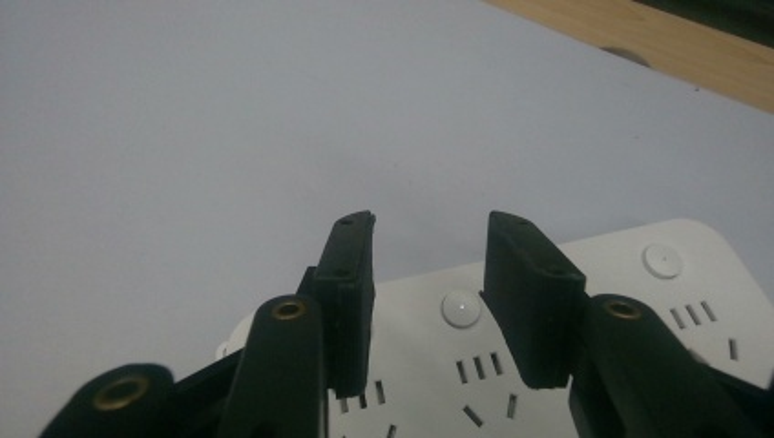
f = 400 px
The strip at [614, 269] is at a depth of 0.16 m.
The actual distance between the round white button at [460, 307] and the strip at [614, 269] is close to 0.06 m.
